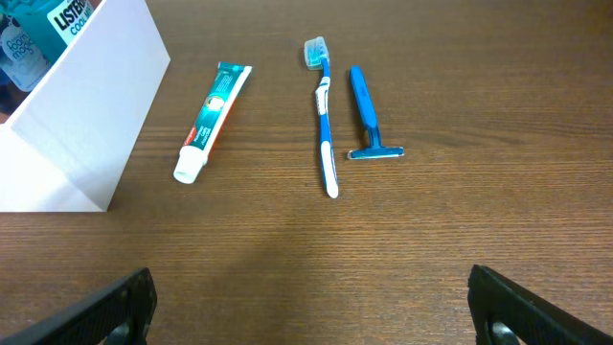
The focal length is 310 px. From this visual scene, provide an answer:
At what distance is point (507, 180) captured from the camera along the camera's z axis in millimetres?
238

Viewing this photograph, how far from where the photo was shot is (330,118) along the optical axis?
0.28 meters

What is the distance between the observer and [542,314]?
0.214ft

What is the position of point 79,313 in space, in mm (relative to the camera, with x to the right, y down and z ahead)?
(-49, 31, 66)

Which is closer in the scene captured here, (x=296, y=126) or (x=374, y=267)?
(x=374, y=267)

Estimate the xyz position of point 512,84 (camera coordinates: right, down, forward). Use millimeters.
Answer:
(205, -85, 302)

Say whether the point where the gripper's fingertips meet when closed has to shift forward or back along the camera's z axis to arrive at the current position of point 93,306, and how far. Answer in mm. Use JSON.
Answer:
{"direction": "back", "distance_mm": 25}

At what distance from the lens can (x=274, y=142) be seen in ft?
0.89

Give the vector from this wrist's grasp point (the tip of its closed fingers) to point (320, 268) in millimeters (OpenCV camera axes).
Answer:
(11, 29, 110)

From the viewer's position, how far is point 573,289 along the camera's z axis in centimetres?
19.1

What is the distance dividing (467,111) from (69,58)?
1.027 feet

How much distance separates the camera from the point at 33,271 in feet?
0.69

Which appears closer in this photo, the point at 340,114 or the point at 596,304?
the point at 596,304

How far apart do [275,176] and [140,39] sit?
0.588ft

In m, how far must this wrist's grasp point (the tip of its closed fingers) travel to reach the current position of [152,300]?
0.05

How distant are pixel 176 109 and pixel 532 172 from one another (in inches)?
12.33

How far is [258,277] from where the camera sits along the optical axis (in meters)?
0.20

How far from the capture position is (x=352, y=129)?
27.5cm

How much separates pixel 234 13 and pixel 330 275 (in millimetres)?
355

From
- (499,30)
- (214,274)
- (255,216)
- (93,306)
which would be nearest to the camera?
(93,306)

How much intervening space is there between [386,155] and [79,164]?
222 millimetres

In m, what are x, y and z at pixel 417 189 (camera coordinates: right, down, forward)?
(0.087, 0.014, 0.237)

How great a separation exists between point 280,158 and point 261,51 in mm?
158

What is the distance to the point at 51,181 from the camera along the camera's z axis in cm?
20.0

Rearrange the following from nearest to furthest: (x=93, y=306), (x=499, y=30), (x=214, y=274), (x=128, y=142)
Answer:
1. (x=93, y=306)
2. (x=214, y=274)
3. (x=128, y=142)
4. (x=499, y=30)

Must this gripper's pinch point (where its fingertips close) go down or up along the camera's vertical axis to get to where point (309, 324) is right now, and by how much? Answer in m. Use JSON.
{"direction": "down", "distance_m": 0.057}

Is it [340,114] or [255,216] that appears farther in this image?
[340,114]
